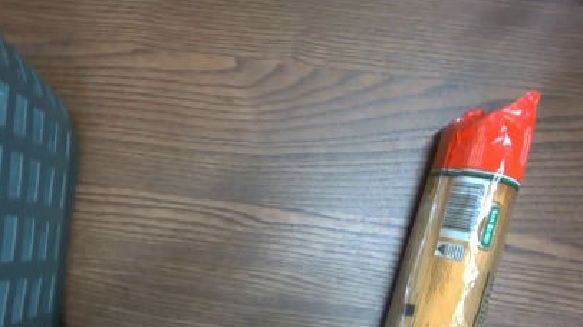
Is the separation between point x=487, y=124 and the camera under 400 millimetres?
Yep
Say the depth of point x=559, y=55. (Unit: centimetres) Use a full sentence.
Point x=559, y=55 lies at roughly 40.1 centimetres from the camera.
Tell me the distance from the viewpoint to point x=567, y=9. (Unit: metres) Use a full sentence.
The range from the camera to point x=567, y=9 is 0.409 metres.
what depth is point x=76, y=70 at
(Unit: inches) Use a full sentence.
Along the camera's viewing axis, point x=76, y=70 is 15.4 inches out.
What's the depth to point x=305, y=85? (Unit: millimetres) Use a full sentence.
Relative to the camera, point x=305, y=85 sits at a depth of 392 millimetres.
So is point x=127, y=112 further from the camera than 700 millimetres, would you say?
Nope
